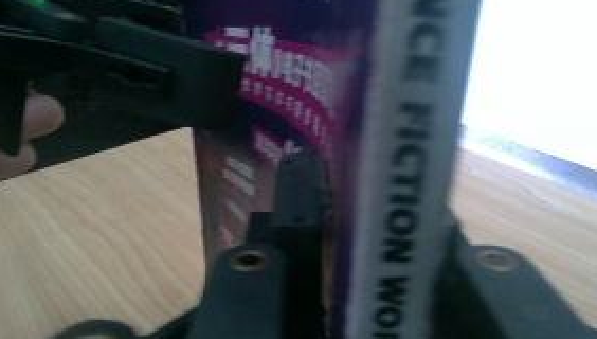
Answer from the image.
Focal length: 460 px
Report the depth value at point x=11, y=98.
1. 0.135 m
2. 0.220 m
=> 1
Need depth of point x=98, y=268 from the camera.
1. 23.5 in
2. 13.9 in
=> 2
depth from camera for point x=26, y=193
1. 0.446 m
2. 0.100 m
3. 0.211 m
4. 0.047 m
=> 1
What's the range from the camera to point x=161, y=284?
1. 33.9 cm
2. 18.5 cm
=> 1
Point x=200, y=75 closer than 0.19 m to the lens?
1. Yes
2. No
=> 1
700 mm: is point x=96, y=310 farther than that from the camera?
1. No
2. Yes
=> 1
